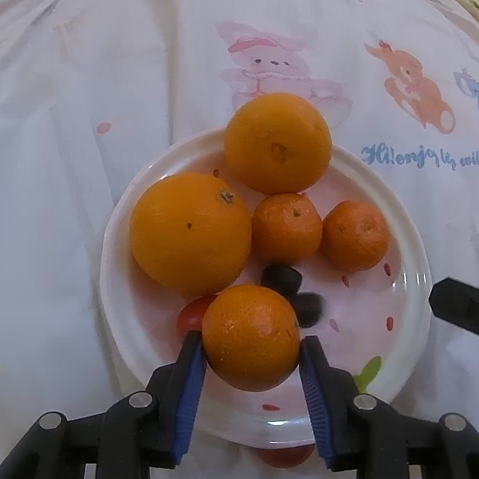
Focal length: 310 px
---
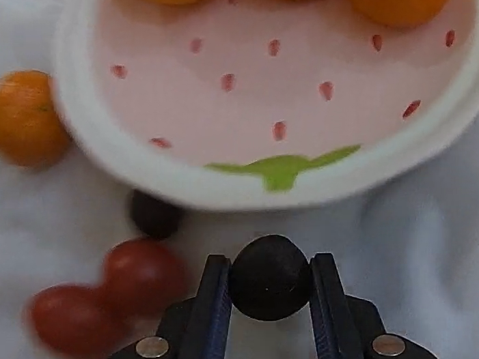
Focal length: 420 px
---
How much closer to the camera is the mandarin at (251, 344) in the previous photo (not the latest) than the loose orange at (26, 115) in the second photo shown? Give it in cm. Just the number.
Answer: 5.0
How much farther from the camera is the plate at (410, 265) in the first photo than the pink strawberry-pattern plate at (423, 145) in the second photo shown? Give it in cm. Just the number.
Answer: 6.6
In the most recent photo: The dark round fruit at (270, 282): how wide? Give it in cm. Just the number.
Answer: 2.5
